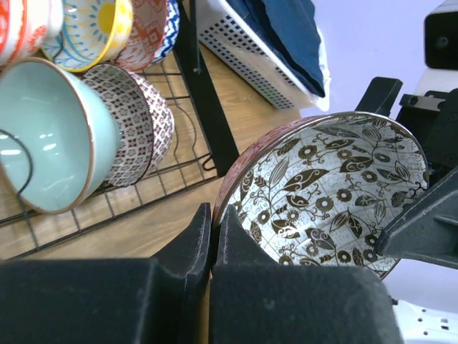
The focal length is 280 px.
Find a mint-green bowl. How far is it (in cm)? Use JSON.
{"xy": [62, 122], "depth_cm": 23.7}
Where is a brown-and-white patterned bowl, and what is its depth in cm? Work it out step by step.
Position in the image: (115, 85)
Edges: (109, 64), (136, 182)
Size in pixels = √((136 - 109)² + (182 - 64)²) = 121 px
Real size ≈ 10.7 cm
Distance from the camera = focal length × real size / size in pixels = 280 × 10.7 / 121 = 24.8 cm
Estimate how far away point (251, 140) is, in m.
0.542
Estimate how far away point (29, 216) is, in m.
0.256
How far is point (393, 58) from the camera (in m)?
0.622
